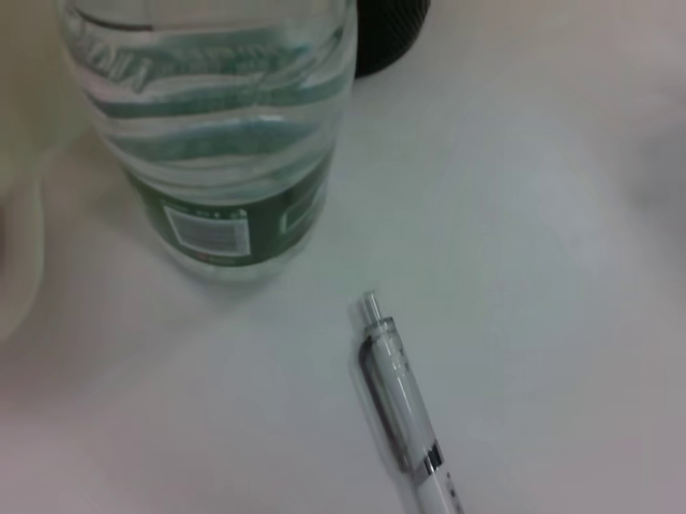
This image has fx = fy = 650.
Estimate the distance from the camera to the surface at (x=230, y=15). [millimeters] Leave out the unit. 113
What's the camera's distance to the surface at (x=46, y=218) in millimeters? Leave out the unit. 229
How far is the surface at (x=274, y=412) from where the picture was taken in millimeters? Leave out the unit. 218
Of the surface at (x=227, y=232) and the surface at (x=331, y=306), which is a longer way from the camera? surface at (x=331, y=306)
